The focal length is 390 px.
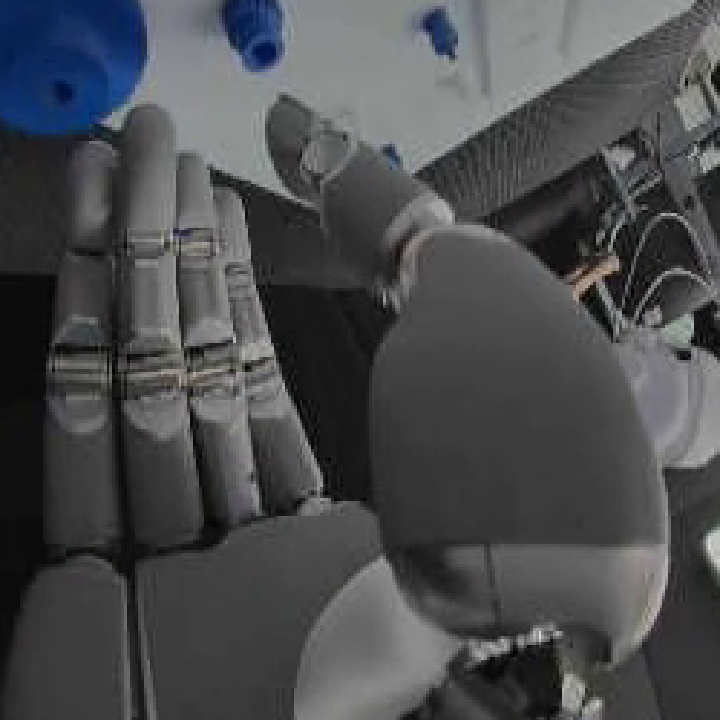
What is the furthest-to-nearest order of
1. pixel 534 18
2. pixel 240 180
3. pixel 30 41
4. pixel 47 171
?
pixel 240 180, pixel 534 18, pixel 47 171, pixel 30 41

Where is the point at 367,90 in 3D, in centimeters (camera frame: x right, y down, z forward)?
(0.5, -11.9, 19.3)

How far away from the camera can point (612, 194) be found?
3.638ft

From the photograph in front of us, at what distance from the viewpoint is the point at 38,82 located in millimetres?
75

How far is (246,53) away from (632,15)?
0.961ft

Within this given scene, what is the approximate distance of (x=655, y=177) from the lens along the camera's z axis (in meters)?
1.019

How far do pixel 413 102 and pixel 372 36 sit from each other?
77 mm

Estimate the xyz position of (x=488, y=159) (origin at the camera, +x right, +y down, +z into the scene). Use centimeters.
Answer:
(14.6, -17.4, 39.5)

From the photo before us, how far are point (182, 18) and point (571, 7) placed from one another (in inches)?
8.57

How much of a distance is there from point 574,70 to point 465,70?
0.460ft

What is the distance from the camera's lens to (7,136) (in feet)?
0.345

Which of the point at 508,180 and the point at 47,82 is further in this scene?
the point at 508,180

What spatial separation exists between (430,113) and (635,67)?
0.893 feet

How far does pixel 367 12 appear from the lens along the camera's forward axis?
0.140 metres

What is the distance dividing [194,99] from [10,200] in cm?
10.6

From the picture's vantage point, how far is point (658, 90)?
39.6 cm

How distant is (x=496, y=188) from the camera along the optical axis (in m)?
0.526

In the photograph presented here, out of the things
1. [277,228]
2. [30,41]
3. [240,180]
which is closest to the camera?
[30,41]

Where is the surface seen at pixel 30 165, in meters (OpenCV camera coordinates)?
(-0.150, -0.065, 0.126)

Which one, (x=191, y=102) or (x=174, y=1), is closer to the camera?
(x=174, y=1)

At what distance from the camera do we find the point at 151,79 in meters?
0.120

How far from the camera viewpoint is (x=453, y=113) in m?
0.259

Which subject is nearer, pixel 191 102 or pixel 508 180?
pixel 191 102
